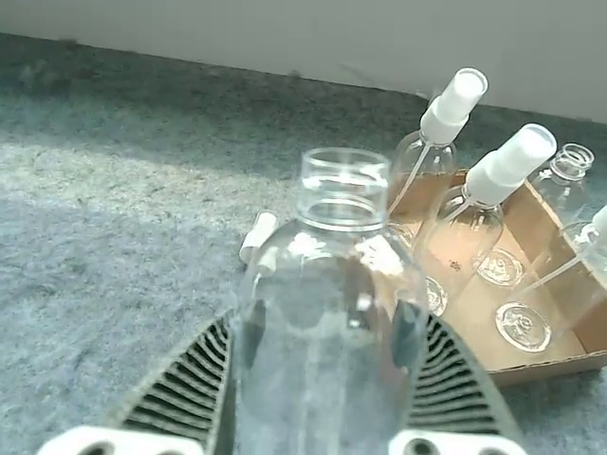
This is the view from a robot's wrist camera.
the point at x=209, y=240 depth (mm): 310
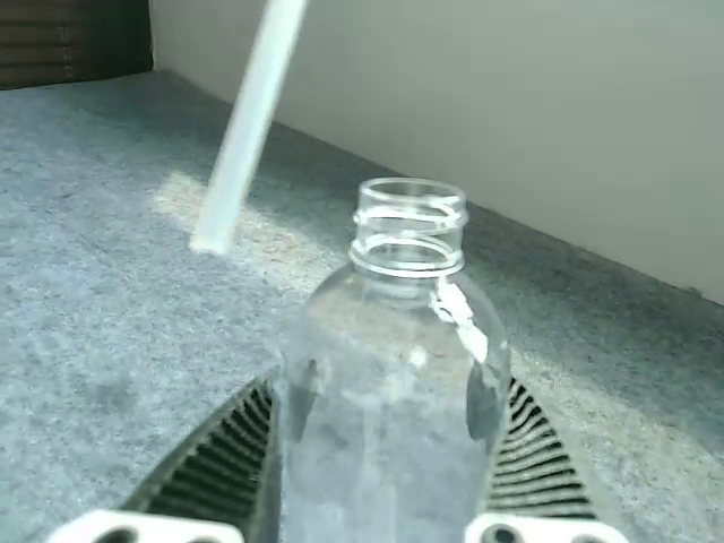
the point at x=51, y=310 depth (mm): 294
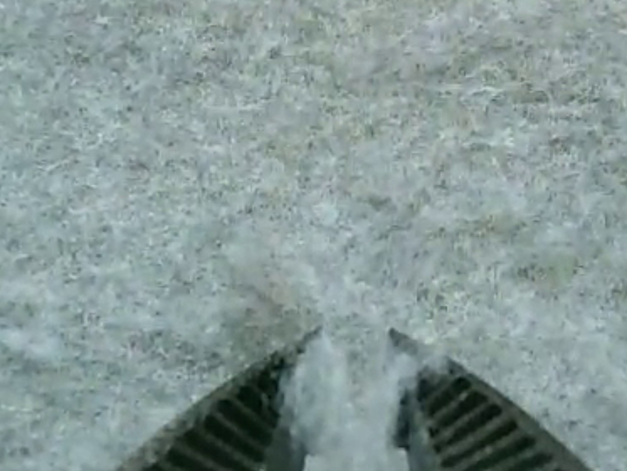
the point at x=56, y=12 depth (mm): 202
